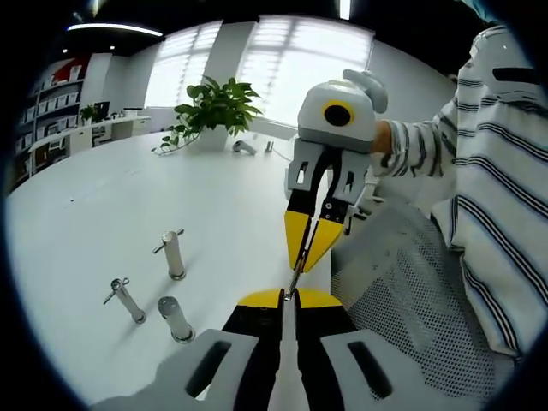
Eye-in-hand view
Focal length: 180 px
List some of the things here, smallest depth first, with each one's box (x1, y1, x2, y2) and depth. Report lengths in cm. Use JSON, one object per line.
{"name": "silver metal cylinder", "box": [158, 296, 195, 343], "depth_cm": 10.2}
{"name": "silver metal cylinder", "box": [162, 231, 186, 280], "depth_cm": 18.4}
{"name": "green potted plant", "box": [152, 76, 261, 154], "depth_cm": 64.6}

